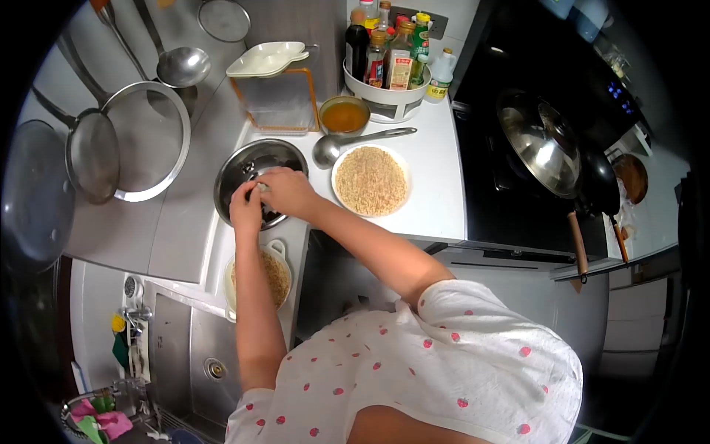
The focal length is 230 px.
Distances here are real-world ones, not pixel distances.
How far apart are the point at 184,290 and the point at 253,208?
1.269 ft

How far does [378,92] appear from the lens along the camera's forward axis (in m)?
0.546

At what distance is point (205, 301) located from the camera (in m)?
0.501

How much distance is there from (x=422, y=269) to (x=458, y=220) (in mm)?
340

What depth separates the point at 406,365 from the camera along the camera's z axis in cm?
17.5

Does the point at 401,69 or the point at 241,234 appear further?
the point at 401,69

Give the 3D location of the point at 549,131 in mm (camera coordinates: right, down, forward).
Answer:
(530, -264, 384)

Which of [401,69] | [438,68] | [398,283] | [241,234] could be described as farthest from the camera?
[438,68]

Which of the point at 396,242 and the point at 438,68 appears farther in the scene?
the point at 438,68

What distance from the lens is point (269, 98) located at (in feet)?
1.750

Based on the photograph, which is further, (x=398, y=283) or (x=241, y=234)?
(x=241, y=234)

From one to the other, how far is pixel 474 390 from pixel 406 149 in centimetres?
61.0

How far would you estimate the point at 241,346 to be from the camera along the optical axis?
288 mm

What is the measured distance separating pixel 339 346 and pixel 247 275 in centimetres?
17.4

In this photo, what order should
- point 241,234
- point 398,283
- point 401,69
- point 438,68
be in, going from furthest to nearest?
point 438,68 → point 401,69 → point 241,234 → point 398,283

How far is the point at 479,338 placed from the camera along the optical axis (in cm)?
15.6

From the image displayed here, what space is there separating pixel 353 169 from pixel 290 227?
8.20 inches

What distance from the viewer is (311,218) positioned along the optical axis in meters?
0.326

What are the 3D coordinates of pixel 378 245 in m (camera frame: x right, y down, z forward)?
(0.038, 0.019, 0.303)

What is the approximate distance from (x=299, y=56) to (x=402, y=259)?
457 mm

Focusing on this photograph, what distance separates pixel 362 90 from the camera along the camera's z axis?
555 mm

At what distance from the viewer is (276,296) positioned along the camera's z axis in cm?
46.2

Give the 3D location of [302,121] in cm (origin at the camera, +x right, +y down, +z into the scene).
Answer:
(-14.1, -32.9, 61.8)
